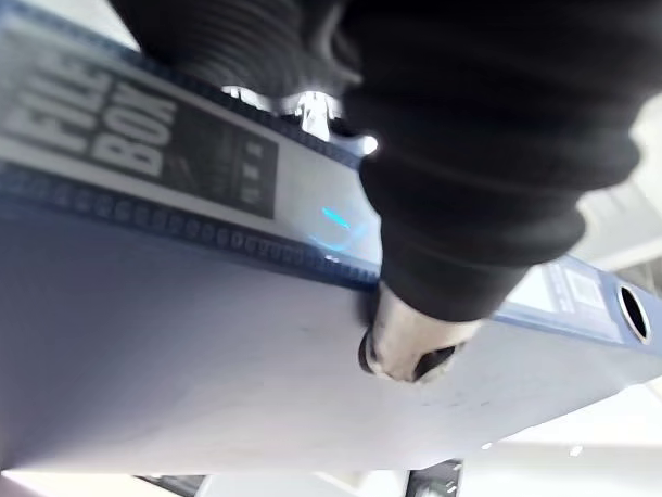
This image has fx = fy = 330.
Input: How much farther than the spot at pixel (414, 17) is the spot at pixel (385, 332) from the camera?
Output: about 50 mm
Input: How much farther than the spot at pixel (462, 292) is the spot at pixel (444, 389) from the camera?
Output: about 89 mm
Input: Not the pixel distance, the real one: how far is the spot at pixel (212, 76) from the spot at pixel (444, 389)?
Output: about 161 mm
Input: The spot at pixel (212, 76) closer than 30 mm to the lens? (yes/no)
Output: no
Input: How far is the spot at pixel (158, 355) from where the picture was taken?
Output: about 99 mm
